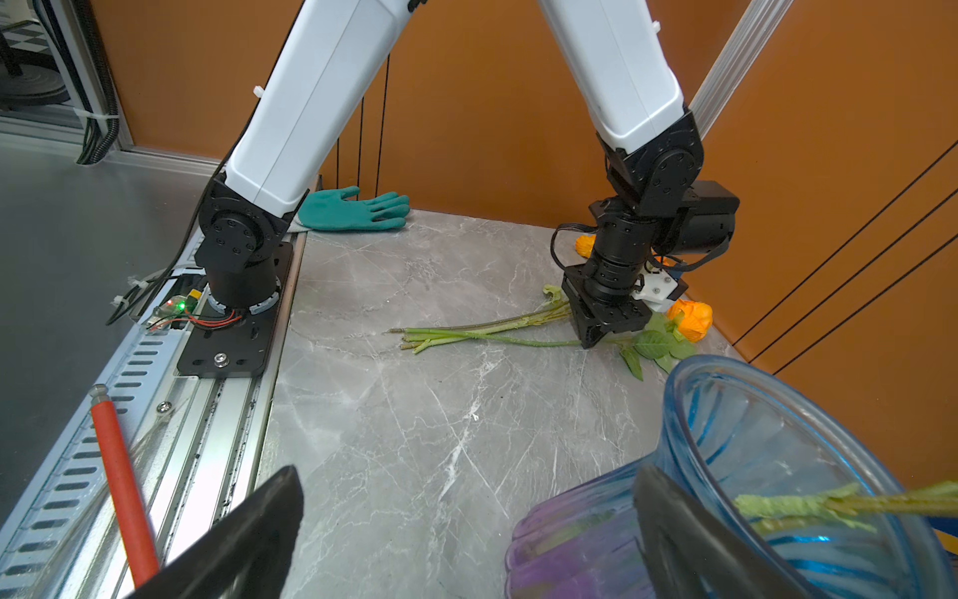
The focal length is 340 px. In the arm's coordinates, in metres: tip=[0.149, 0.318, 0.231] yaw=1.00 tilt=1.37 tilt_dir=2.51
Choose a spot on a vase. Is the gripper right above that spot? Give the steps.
Vase: at (776, 487)
Spot straight below the gripper: below the picture
Gap right in the picture ≈ 0.159 m
Gap up in the picture ≈ 0.028 m
Picture right, in the arm's axes = (cos(yaw), sin(yaw)) = (cos(1.00), sin(1.00)) = (0.540, 0.841)
Picture up, in the arm's axes = (-sin(yaw), cos(yaw)) = (-0.841, 0.540)
Move = gap right · picture right + gap up · picture up = 0.159 · (0.540, 0.841) + 0.028 · (-0.841, 0.540) = (0.062, 0.149) m
Goal = tip + move = (0.149, 0.318) + (0.062, 0.149) = (0.211, 0.467) m
Length of the move = √(0.062² + 0.149²) = 0.161 m
Lined up (within 0.02 m)? 0.161 ≥ 0.02, so no
